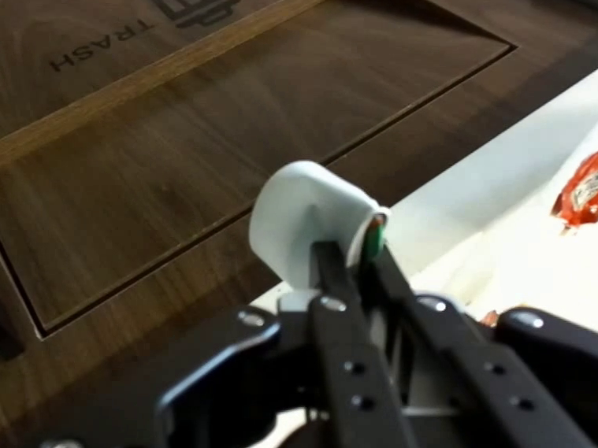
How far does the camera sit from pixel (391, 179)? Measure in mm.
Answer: 324 millimeters
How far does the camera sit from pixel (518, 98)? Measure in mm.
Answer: 357 millimeters
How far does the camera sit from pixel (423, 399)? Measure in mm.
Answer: 125 millimeters
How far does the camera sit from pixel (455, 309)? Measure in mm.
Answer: 133 millimeters
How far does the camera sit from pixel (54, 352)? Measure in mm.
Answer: 266 millimeters
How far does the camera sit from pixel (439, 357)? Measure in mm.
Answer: 110 millimeters
